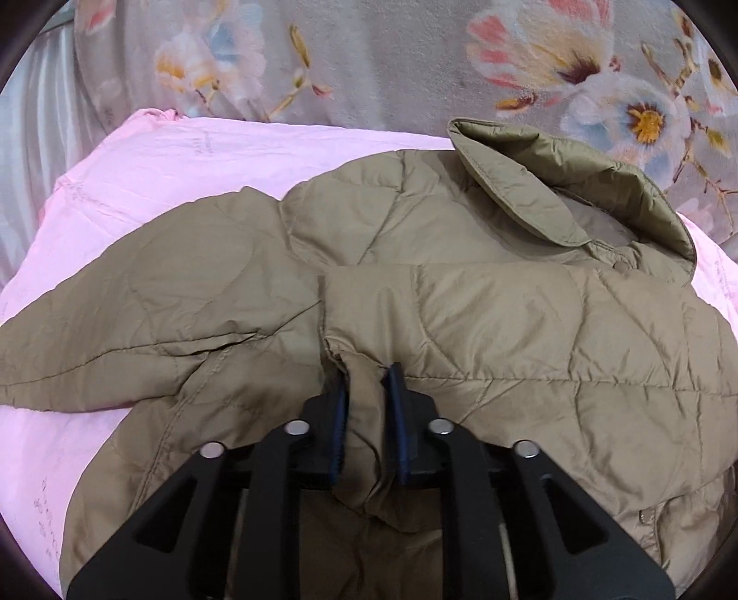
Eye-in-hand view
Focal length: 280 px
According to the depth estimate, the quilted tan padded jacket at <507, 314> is five inches from the camera.
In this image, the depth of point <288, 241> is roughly six inches.
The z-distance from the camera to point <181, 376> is four inches.
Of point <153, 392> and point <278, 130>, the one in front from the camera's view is point <153, 392>.
